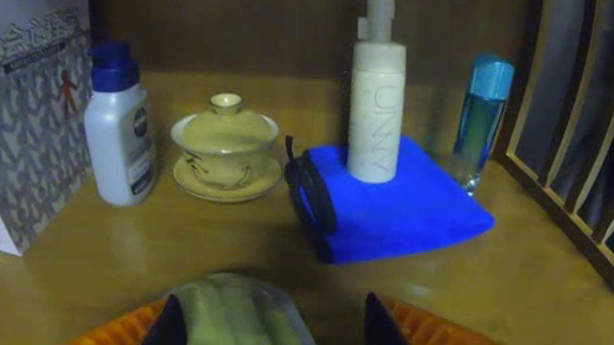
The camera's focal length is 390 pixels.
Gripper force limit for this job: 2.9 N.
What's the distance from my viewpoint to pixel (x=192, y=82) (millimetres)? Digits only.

356

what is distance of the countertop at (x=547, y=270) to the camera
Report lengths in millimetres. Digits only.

233

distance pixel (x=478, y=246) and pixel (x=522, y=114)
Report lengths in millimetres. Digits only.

199

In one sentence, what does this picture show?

A gripper's view of a wooden surface holding a white bottle with a blue cap, a lidded cup on a saucer, a white pump bottle on a folded blue cloth, a teal-capped bottle and a book or box at the left.

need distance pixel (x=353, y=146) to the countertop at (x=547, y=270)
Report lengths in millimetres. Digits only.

187

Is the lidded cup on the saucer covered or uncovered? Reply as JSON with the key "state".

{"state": "covered"}

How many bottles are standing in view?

Three bottles

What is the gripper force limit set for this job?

2.9 N

